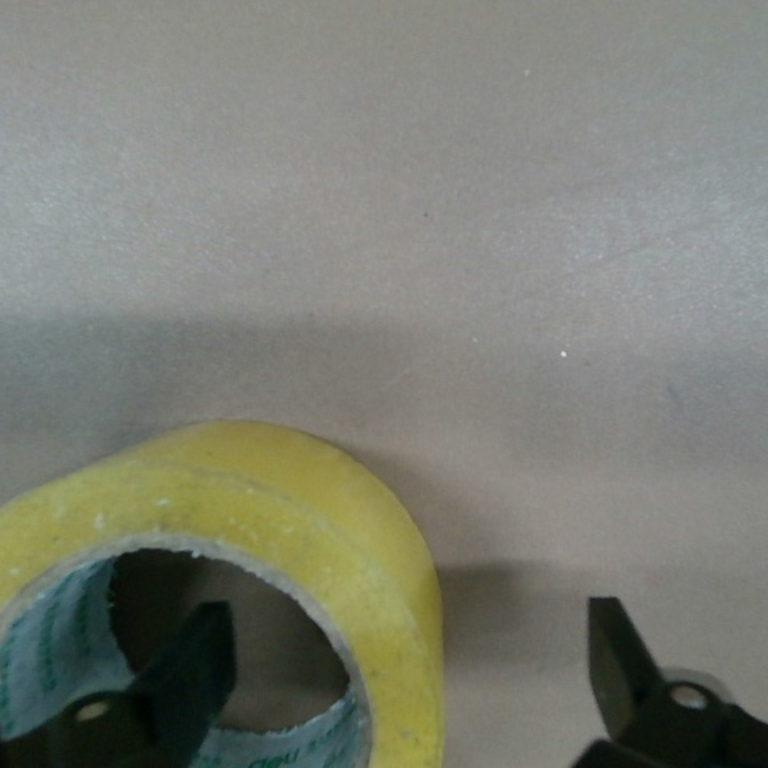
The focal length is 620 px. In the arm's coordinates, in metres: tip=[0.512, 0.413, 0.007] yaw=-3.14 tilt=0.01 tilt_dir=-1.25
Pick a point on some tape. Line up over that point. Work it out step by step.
Tape: at (261, 496)
Going straight down, the gripper lands at: (411, 611)
Error right in the picture: about -0.027 m
Error up in the picture: about 0.042 m
Picture right, in the arm's axes = (cos(yaw), sin(yaw)) = (cos(-3.14), sin(-3.14)) = (-1.000, -0.002)
Picture up, in the arm's axes = (-sin(yaw), cos(yaw)) = (0.002, -1.000)
Move = error right * picture right + error up * picture up = -0.027 * (-1.000, -0.002) + 0.042 * (0.002, -1.000) = (0.027, -0.042) m
Goal = tip + move = (0.512, 0.413) + (0.027, -0.042) = (0.539, 0.371) m
Length of the move = sqrt(0.027^2 + (-0.042)^2) = 0.050 m
Already lined up (within 0.02 m)? 0.050 >= 0.02, so no
